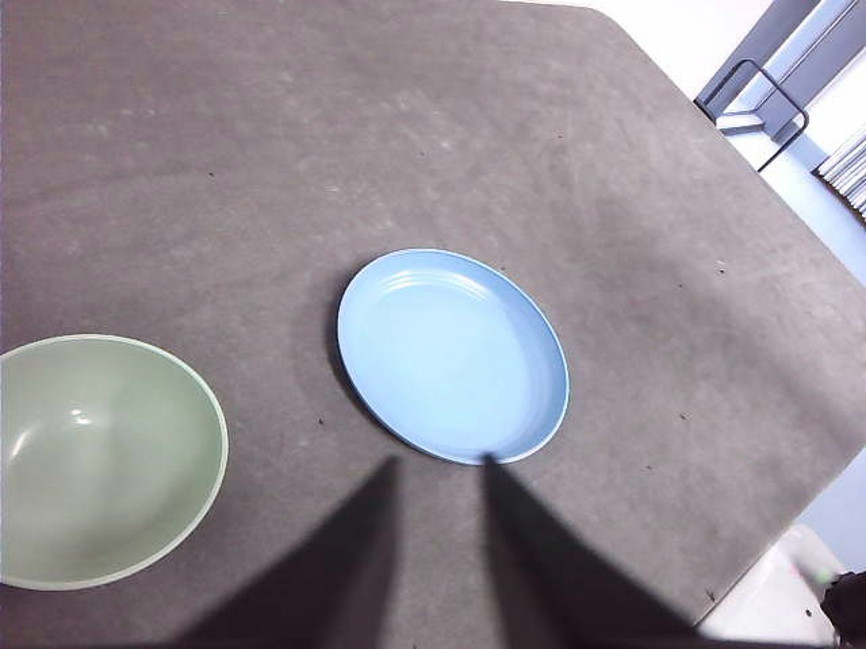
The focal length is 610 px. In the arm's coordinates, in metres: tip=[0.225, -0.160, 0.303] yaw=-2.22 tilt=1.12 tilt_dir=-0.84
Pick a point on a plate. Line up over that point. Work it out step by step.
Plate: at (451, 353)
Where the gripper would land: below the image
Offset right in the image ~ 0.104 m
Offset up in the image ~ 0.258 m
Image right, in the arm's axes = (cos(yaw), sin(yaw)) = (cos(-2.22), sin(-2.22)) = (-0.605, -0.797)
Image up, in the arm's axes = (-sin(yaw), cos(yaw)) = (0.797, -0.605)
Move = offset right * image right + offset up * image up = 0.104 * (-0.605, -0.797) + 0.258 * (0.797, -0.605) = (0.143, -0.239) m
Goal = tip + move = (0.225, -0.160) + (0.143, -0.239) = (0.368, -0.399) m
Distance to move = sqrt(0.143**2 + (-0.239)**2) = 0.279 m
Lined up before the move (within 0.02 m)? 0.279 >= 0.02, so no
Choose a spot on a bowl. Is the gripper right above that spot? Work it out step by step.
Bowl: at (98, 459)
Where the gripper would land: below the image
Offset right in the image ~ -0.117 m
Offset up in the image ~ 0.124 m
Image right, in the arm's axes = (cos(yaw), sin(yaw)) = (cos(-2.22), sin(-2.22)) = (-0.605, -0.797)
Image up, in the arm's axes = (-sin(yaw), cos(yaw)) = (0.797, -0.605)
Move = offset right * image right + offset up * image up = -0.117 * (-0.605, -0.797) + 0.124 * (0.797, -0.605) = (0.170, 0.018) m
Goal = tip + move = (0.225, -0.160) + (0.170, 0.018) = (0.395, -0.142) m
Distance to move = sqrt(0.170**2 + 0.018**2) = 0.171 m
Lined up (within 0.02 m)? 0.171 >= 0.02, so no
